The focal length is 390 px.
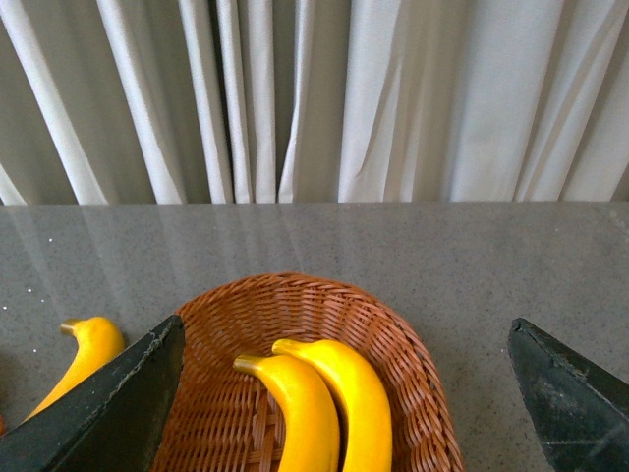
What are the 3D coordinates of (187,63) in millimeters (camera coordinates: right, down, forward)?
(-186, -258, 566)

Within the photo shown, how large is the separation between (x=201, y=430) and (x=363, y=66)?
45.3cm

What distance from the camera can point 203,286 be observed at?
48.5cm

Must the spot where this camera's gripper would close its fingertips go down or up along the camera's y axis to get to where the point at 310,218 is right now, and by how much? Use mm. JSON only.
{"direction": "up", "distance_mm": 57}

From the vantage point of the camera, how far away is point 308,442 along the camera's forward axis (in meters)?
0.258

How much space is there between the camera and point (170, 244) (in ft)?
1.855

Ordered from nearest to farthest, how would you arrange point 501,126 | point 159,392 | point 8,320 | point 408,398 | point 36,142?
point 159,392
point 408,398
point 8,320
point 501,126
point 36,142

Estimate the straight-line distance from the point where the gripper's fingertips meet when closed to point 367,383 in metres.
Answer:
0.222

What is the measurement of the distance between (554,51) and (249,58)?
402mm

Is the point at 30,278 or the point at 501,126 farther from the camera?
the point at 501,126

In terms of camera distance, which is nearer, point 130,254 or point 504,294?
point 504,294

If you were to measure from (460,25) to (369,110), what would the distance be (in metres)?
0.158

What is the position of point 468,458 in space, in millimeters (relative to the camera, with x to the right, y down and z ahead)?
(119, 169, 300)

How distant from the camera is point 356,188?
2.077 ft

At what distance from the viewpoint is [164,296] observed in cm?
47.0

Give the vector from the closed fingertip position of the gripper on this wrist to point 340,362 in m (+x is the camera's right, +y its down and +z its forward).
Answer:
(0.013, 0.077, 0.220)

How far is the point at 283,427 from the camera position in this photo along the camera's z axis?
312 millimetres

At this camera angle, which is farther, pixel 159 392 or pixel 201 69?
pixel 201 69

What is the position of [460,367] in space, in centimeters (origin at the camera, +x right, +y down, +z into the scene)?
(13.9, 12.1, 37.2)

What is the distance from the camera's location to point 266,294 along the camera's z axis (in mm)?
383

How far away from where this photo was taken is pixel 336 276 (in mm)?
495

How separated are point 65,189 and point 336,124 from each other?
49.1 centimetres

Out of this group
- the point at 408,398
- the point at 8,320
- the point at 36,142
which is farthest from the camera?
the point at 36,142

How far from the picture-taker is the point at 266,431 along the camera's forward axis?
311 mm

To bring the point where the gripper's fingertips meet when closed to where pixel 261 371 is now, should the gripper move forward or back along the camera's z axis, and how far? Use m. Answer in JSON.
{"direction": "forward", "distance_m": 0.229}

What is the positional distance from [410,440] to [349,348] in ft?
0.288

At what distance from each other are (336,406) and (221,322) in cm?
13.5
